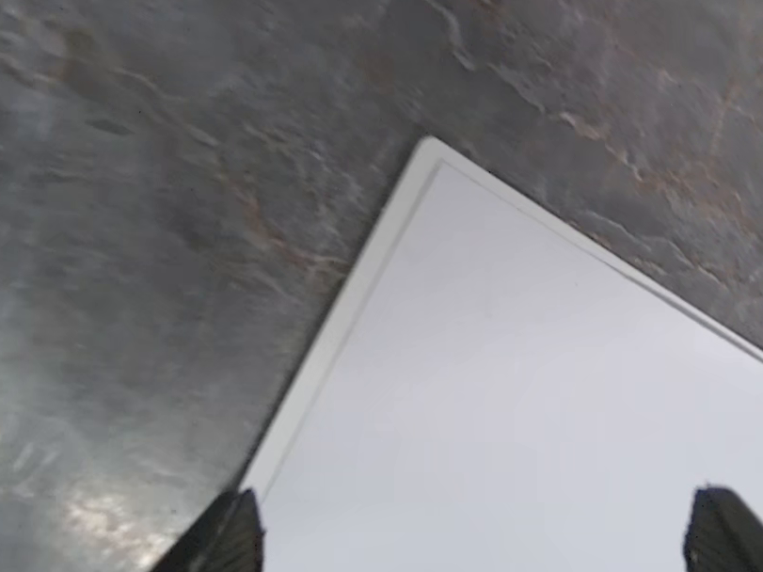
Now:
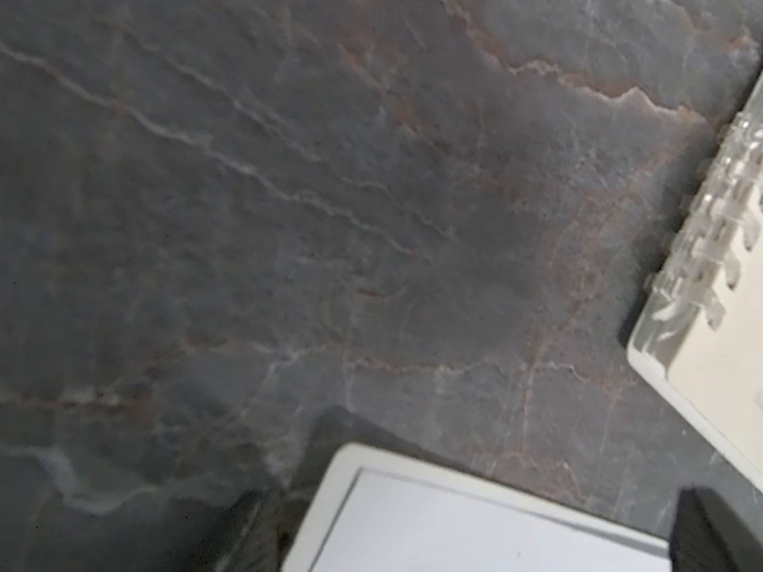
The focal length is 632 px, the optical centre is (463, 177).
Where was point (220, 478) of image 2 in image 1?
[528, 80]
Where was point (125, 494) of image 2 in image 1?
[480, 63]
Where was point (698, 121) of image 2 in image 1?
out of view
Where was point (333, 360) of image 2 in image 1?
[601, 32]
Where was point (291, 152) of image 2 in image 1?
out of view
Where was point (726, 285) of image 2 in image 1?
out of view
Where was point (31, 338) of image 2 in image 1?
out of view
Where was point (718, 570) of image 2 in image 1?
on the gripper
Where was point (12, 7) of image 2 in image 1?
out of view
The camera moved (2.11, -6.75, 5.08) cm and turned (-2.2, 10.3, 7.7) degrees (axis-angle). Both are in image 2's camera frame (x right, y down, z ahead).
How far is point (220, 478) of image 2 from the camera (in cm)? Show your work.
Match in image 1: (528, 80)
Lens distortion: small, but non-square pixels can throw off triangulation
Depth by eye ≈ 9.2 cm
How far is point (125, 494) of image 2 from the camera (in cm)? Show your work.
Match in image 1: (480, 63)
Lens distortion: small, but non-square pixels can throw off triangulation
Depth by eye ≈ 8.5 cm
